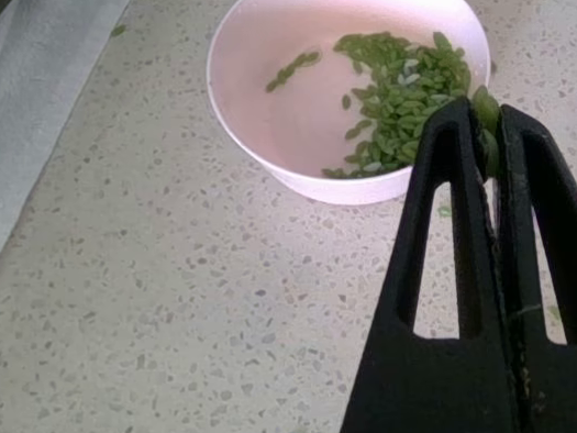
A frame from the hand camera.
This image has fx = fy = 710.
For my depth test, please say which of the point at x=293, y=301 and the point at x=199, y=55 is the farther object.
The point at x=199, y=55.
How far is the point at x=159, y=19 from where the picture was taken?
Roughly 0.372 m.
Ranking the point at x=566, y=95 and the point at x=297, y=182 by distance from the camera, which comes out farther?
The point at x=566, y=95.
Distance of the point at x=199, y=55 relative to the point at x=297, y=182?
Roughly 0.121 m.
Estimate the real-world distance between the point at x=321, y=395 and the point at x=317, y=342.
Roughly 0.020 m.
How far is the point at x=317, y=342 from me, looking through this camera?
Roughly 0.286 m.
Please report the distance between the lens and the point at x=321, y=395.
Roughly 0.278 m.
